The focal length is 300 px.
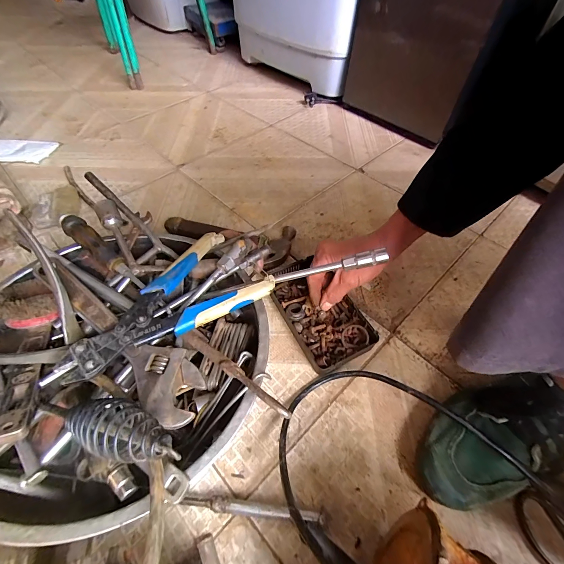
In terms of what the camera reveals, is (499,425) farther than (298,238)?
No

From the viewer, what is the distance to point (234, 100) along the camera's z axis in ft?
3.129

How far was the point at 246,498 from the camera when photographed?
0.340 m

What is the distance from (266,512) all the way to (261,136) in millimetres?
813

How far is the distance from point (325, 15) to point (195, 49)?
0.647 m

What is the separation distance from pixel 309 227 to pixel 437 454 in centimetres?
41.9

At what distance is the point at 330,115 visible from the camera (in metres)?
0.882

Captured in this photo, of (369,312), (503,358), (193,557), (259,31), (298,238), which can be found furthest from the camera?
(259,31)

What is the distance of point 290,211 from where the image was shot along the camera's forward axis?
2.047 ft

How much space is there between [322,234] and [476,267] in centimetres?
28.2

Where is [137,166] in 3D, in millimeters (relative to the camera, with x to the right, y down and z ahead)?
(-358, -286, 738)

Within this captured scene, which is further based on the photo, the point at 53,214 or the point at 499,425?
the point at 53,214

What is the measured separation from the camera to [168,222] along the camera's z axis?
0.572 metres

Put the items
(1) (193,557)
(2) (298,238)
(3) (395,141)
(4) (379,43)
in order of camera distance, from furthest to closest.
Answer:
(4) (379,43), (3) (395,141), (2) (298,238), (1) (193,557)

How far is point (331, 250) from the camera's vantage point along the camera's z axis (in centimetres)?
39.5

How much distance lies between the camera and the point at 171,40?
1.456 m

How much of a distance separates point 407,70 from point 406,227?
1.820 m

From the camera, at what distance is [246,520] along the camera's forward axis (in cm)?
33.0

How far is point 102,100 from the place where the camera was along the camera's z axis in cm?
102.1

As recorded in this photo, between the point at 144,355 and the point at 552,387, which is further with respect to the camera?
the point at 552,387

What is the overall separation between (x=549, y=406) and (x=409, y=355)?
16.3cm

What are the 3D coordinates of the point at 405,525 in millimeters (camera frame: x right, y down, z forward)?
(117, 229, 281)

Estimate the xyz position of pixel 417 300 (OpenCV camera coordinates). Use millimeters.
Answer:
(225, 31, 496)
